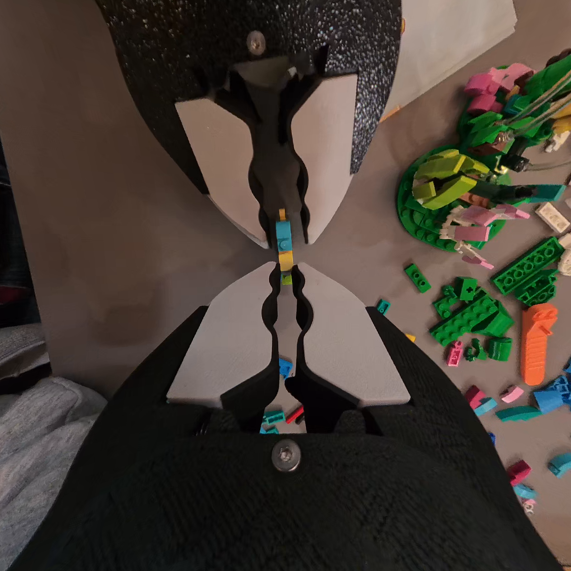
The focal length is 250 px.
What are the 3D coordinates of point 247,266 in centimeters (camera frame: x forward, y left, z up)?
(19.2, 2.9, 1.4)

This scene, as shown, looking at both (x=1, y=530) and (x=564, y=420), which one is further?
(x=564, y=420)

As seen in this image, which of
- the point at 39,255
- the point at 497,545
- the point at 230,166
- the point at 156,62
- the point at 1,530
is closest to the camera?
the point at 497,545

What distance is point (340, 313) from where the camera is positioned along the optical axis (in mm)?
92

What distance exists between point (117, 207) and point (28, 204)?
0.064 metres

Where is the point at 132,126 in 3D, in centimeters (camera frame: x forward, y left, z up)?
(16.6, 10.1, 10.6)

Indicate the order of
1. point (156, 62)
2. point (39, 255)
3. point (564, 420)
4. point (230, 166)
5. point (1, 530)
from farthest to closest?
1. point (564, 420)
2. point (39, 255)
3. point (1, 530)
4. point (230, 166)
5. point (156, 62)

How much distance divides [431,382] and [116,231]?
21.3 centimetres

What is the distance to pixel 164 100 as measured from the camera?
92 millimetres

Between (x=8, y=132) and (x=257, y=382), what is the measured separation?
0.242 m

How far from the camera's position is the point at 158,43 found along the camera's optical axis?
7.8 cm

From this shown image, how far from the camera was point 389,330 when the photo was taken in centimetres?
8.5

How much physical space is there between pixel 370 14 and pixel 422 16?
0.115m

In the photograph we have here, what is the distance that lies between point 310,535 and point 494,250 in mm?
216

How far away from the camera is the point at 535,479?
0.793 feet

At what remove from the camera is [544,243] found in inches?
6.88

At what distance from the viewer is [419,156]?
166 mm

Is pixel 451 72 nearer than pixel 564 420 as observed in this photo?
Yes

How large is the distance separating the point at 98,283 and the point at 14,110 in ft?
0.401

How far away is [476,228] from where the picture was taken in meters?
0.142

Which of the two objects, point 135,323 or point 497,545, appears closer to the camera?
point 497,545

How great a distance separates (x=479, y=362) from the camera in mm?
209

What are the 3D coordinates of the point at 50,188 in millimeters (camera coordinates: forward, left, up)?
(179, 166, 69)
